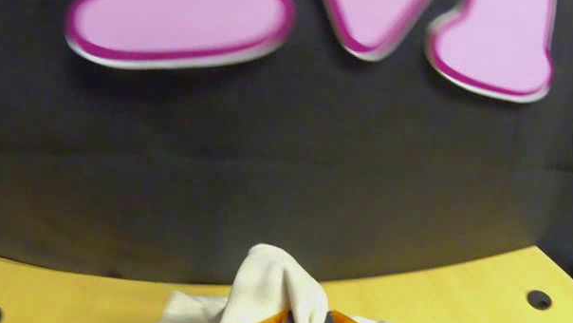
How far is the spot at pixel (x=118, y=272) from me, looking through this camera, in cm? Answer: 30.7 cm.
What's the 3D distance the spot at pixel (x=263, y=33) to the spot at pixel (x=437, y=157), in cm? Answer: 17.0 cm.
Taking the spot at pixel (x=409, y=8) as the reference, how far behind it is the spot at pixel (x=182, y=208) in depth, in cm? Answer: 8.5 cm.
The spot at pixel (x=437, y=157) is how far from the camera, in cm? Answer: 22.3 cm.
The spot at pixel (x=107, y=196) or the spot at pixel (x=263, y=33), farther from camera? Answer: The spot at pixel (x=107, y=196).
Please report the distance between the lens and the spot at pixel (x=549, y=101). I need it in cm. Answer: 19.5 cm.
